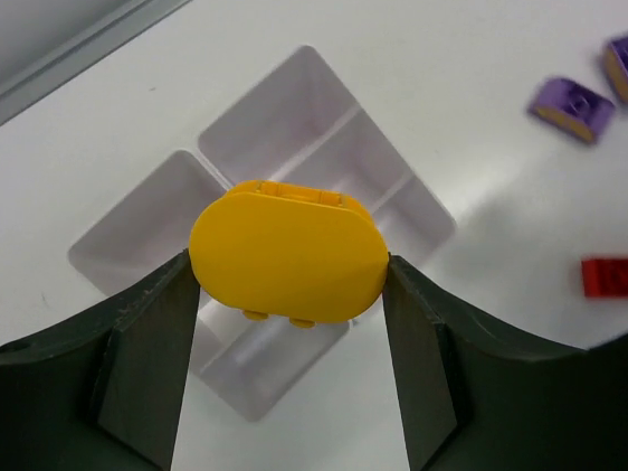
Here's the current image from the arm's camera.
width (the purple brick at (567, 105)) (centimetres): 3.8
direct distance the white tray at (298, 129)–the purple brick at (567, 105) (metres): 0.224
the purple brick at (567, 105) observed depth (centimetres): 36.1
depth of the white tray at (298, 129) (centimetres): 35.9
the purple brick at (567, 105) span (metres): 0.059
